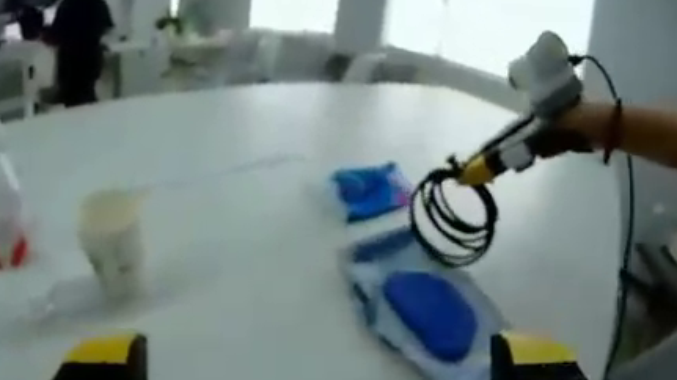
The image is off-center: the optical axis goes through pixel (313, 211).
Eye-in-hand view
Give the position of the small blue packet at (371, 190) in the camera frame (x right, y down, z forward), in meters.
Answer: (0.077, -0.009, 0.473)
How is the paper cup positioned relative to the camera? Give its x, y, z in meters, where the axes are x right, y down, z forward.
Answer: (-0.183, 0.014, 0.253)
